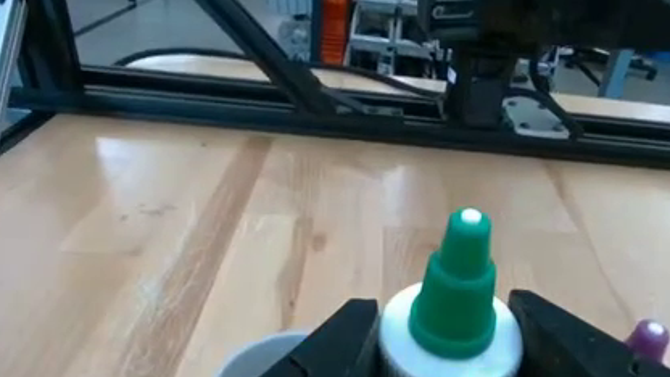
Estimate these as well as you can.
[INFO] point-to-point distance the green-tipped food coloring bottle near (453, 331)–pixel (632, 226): 34 centimeters
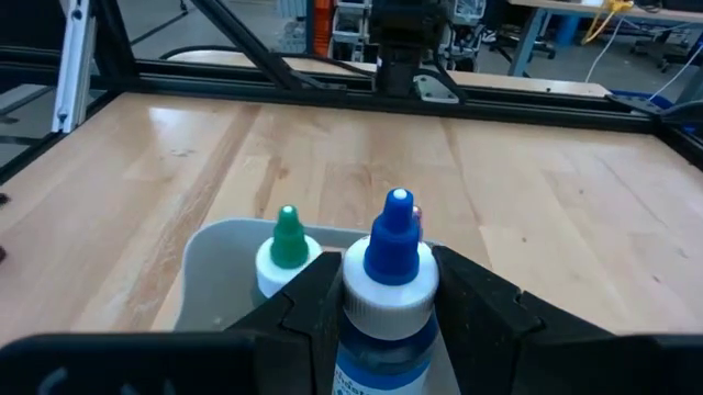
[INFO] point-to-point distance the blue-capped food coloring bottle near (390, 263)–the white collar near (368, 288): 1 centimeter
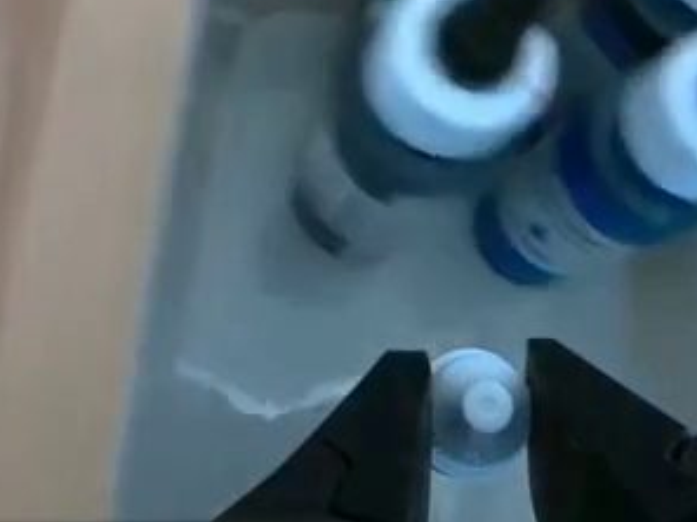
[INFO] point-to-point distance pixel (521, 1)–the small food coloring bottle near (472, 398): 6 centimeters
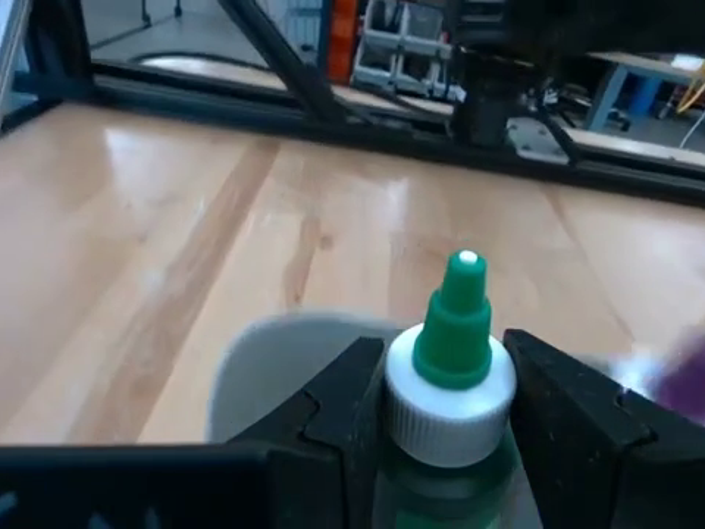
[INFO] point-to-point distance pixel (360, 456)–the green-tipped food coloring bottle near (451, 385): 2 centimeters
